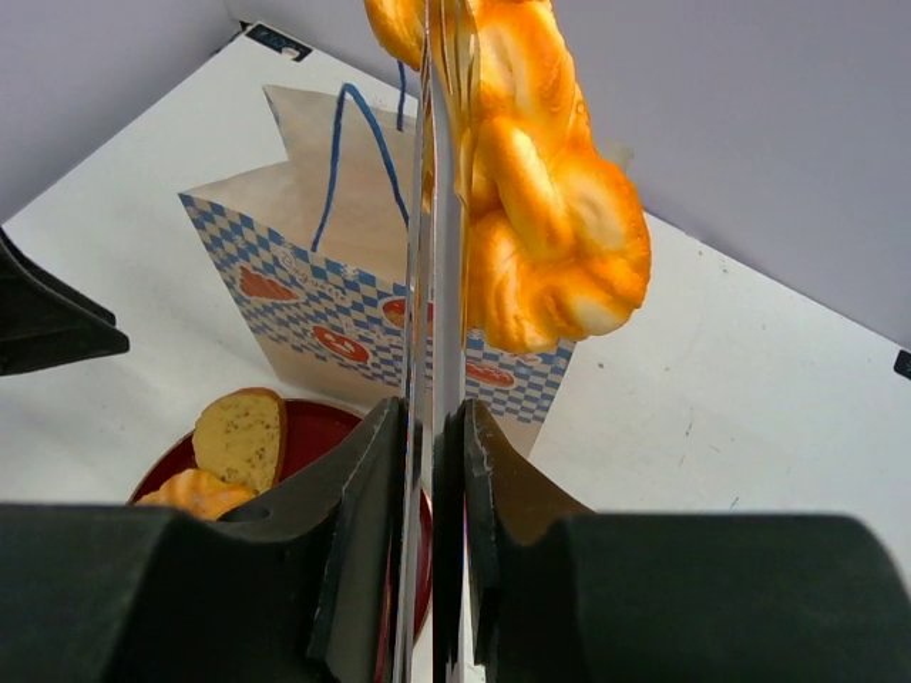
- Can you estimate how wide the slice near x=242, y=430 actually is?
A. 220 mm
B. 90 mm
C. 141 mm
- B.
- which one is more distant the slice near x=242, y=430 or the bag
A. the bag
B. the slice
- B.
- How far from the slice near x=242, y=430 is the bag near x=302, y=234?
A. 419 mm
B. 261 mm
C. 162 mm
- B.
